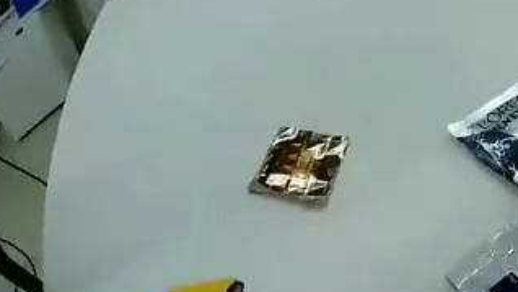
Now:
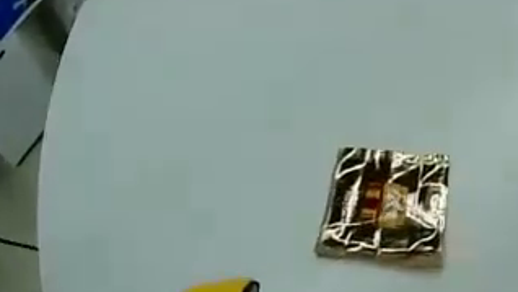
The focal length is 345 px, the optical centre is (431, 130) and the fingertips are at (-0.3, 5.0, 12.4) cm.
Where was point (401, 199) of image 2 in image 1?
[309, 161]
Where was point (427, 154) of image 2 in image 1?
[337, 135]
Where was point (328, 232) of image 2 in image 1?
[259, 178]
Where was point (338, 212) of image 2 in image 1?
[268, 166]
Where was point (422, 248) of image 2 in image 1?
[316, 193]
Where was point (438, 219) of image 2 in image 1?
[331, 175]
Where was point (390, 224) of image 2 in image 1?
[299, 176]
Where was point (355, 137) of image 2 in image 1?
[293, 119]
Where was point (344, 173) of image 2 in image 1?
[279, 142]
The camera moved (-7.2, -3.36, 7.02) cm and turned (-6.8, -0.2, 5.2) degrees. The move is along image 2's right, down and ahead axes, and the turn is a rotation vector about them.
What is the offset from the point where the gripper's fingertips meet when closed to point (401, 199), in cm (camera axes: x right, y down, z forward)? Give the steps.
Same point in image 1: (309, 161)
Lens distortion: too large to triangulate
Estimated depth ≈ 17.7 cm
Right of the camera = (x - centre x) · depth / focal length = (401 - 431) · 17.7 / 345 = -1.5 cm
Down from the camera = (y - centre y) · depth / focal length = (199 - 130) · 17.7 / 345 = 3.5 cm
Offset = (right, down, depth) - fingertips = (-1.5, 3.5, 17.7) - (-0.3, 5.0, 12.4) = (-1.2, -1.5, 5.3) cm
Between the fingers? no
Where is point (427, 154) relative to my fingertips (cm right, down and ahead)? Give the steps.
Same point in image 1: (337, 135)
Lens distortion: small
Without the rotation = (337, 135) rotated by (6.8, 0.2, -5.2) degrees = (337, 102)
Shift in x = 337 - 427 = -90 px
Pixels from centre = 337 - 431 = -94 px
Depth = (focal length · move right - pixels from centre · move ahead) / shift = (345 · (-7.2) - (-94) · 7.02) / (-90) = (-2484 - (-659.88)) / (-90) = -1824.12 / (-90) = 20.3 cm
Right of the camera = (x - centre x) · depth / focal length = (427 - 431) · 20.3 / 345 = -0.2 cm
Down from the camera = (y - centre y) · depth / focal length = (154 - 130) · 20.3 / 345 = 1.4 cm
Offset = (right, down, depth) - fingertips = (-0.2, 1.4, 20.3) - (-0.3, 5.0, 12.4) = (0.1, -3.6, 7.9) cm
Between the fingers? no
